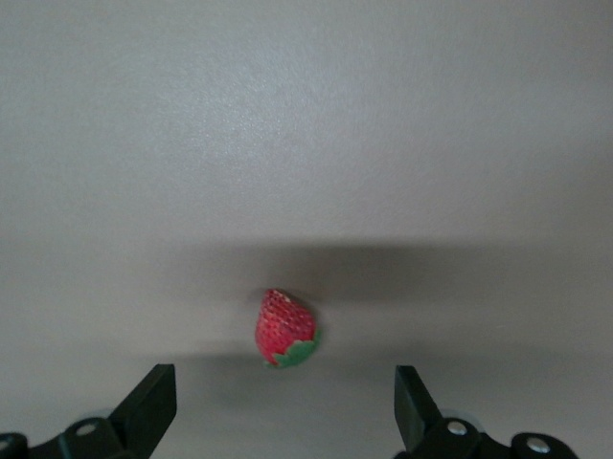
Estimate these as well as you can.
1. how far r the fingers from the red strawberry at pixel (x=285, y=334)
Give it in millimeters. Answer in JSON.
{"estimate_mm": 17}
